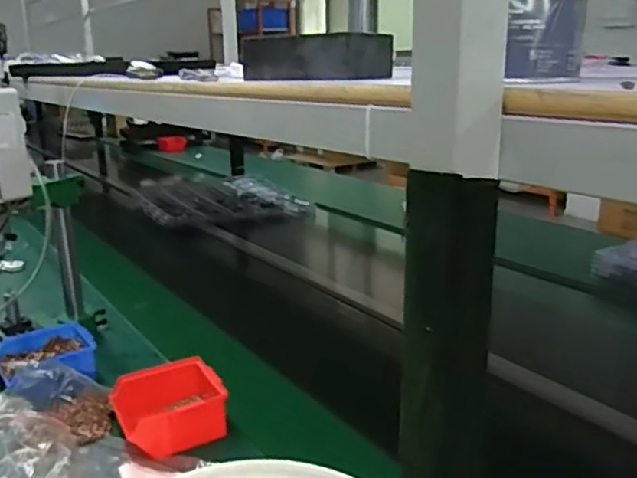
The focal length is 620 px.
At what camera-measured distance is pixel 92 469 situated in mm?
726

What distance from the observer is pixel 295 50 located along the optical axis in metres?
0.694

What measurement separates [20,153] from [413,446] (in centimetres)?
71.6

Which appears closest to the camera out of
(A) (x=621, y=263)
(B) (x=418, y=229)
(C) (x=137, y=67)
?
(B) (x=418, y=229)

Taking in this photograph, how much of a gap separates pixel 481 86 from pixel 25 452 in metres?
0.637

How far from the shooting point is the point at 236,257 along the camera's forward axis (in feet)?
6.575

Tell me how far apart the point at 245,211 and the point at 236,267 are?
0.654 ft

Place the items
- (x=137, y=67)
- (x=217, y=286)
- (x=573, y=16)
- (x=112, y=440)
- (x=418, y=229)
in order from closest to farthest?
(x=418, y=229)
(x=573, y=16)
(x=112, y=440)
(x=137, y=67)
(x=217, y=286)

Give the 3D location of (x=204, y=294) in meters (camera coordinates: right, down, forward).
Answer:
(-0.372, 0.180, 1.983)

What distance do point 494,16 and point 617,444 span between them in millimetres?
1323

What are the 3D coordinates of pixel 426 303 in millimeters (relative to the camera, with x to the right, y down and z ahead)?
(71, 42, 407)

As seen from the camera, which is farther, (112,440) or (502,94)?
(112,440)

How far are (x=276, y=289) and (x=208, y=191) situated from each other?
0.561m

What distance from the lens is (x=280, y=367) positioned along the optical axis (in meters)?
1.989

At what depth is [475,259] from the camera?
1.322 ft

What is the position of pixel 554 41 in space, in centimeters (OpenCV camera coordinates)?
(17.3, -14.5, 46.0)

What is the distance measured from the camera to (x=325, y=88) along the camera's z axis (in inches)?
21.21

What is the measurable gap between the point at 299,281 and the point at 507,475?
0.825 meters

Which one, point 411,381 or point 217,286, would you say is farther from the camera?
point 217,286

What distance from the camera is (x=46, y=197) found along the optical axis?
0.991 metres

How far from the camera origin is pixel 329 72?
68.9cm

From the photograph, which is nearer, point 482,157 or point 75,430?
point 482,157

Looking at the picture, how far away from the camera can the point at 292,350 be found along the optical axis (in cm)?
199.0
